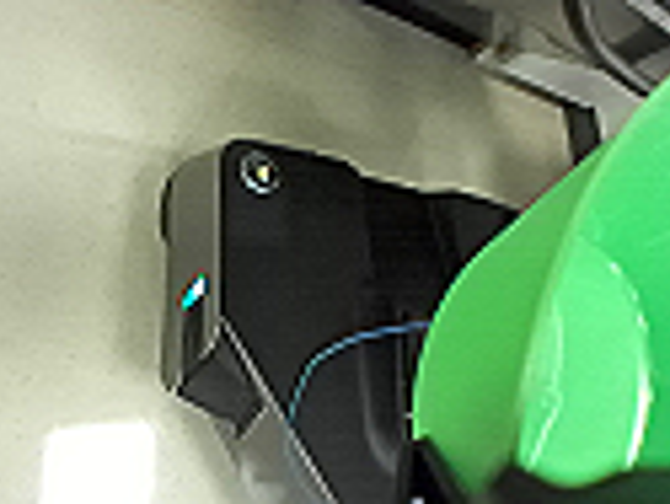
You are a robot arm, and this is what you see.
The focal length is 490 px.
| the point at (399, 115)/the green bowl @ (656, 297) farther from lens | the point at (399, 115) |
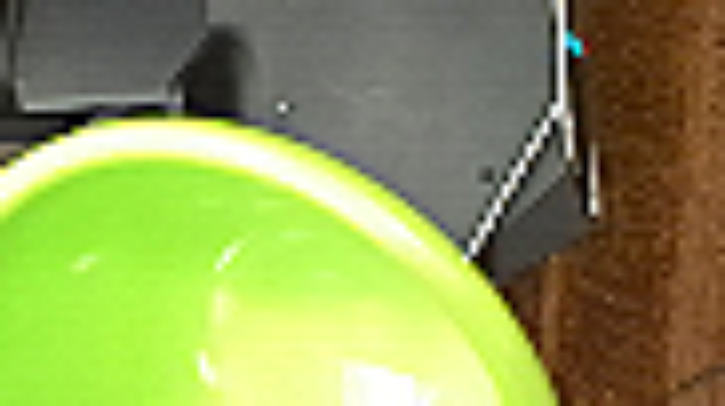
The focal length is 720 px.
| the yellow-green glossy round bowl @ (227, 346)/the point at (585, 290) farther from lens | the point at (585, 290) |
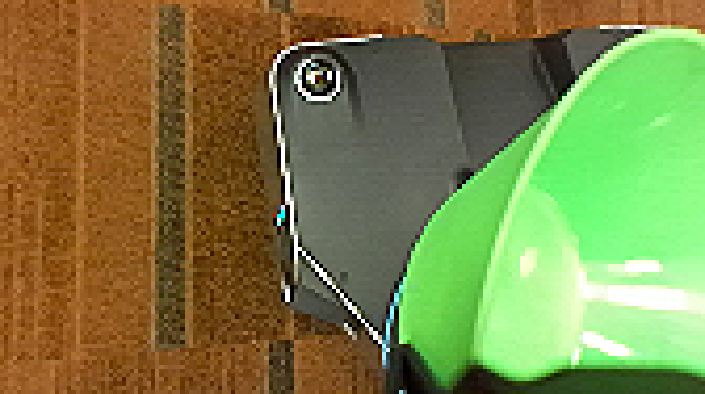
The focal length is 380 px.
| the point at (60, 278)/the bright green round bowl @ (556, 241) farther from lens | the point at (60, 278) |
